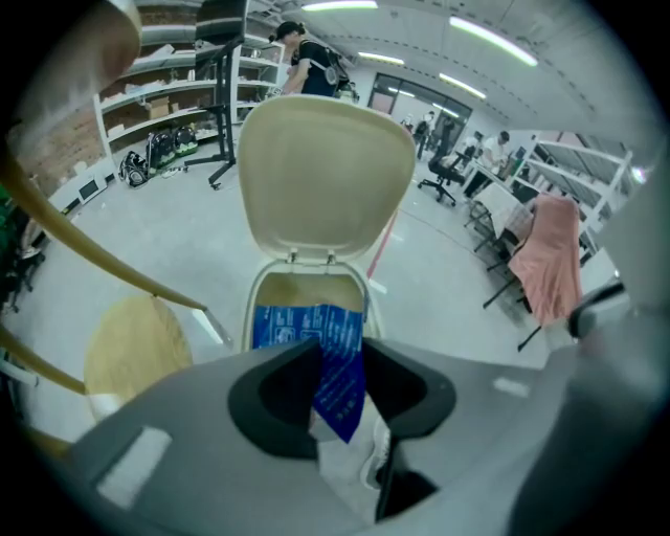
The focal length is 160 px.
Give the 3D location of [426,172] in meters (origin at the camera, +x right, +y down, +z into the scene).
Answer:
(2.128, -2.085, 3.168)

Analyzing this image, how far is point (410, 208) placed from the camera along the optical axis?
1499 mm

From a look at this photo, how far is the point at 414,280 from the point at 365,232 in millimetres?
770

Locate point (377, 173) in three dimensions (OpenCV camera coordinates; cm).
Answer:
(4.3, -9.2, 15.2)

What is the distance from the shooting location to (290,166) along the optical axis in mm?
138

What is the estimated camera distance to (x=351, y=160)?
13.9 cm

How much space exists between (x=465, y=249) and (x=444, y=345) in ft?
3.677

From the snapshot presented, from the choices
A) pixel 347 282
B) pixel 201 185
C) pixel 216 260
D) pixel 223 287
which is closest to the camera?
pixel 347 282

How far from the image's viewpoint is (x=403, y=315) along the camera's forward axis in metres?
0.705

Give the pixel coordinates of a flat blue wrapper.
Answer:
[315,328]

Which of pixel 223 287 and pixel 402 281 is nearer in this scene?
pixel 223 287

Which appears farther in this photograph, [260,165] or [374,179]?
[374,179]

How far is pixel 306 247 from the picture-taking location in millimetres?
263

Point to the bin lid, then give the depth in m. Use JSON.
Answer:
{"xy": [326, 173], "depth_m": 0.149}

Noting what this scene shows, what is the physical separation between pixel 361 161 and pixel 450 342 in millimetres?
925

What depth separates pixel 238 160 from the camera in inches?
4.79

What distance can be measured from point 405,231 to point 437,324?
731mm

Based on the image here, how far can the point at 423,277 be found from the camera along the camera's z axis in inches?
35.39

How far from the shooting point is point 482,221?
2.029m
